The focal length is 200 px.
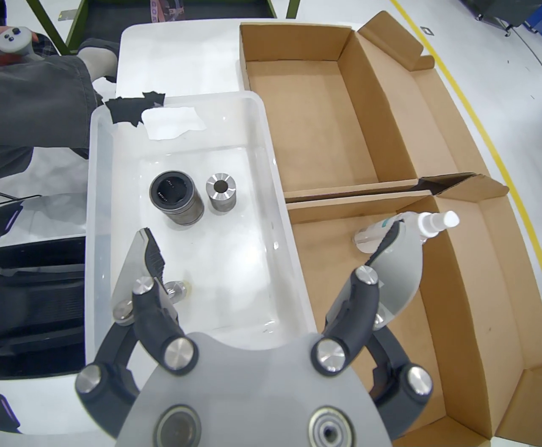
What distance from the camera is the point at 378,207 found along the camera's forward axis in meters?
0.287

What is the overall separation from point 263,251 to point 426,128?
0.375 m

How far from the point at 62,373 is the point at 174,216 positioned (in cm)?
50.4

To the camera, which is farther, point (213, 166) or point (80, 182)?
point (80, 182)

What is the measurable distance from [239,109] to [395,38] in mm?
383

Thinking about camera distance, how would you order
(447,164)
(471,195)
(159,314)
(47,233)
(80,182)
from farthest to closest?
1. (80,182)
2. (47,233)
3. (447,164)
4. (471,195)
5. (159,314)

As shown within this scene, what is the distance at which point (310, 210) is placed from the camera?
256 millimetres

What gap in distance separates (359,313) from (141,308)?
8.0cm

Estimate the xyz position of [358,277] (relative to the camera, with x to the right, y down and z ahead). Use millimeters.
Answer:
(38, 25, 82)

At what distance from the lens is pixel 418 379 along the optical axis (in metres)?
0.062

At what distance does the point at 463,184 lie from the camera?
0.257 m

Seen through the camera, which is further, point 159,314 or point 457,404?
point 457,404

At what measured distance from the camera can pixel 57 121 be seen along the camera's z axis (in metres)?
0.334

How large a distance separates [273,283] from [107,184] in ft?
0.781

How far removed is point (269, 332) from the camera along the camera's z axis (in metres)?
0.266

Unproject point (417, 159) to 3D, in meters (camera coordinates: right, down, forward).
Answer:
(0.225, -0.084, 0.287)

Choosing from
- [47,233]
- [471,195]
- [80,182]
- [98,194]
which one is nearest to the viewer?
[98,194]

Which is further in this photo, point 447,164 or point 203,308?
point 447,164

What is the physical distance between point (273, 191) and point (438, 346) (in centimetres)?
32.4

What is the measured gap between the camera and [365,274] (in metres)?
0.083

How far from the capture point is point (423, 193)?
0.263 meters

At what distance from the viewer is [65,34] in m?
1.125

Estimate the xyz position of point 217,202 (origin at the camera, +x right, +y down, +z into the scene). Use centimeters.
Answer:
(-6.2, -1.8, 26.3)
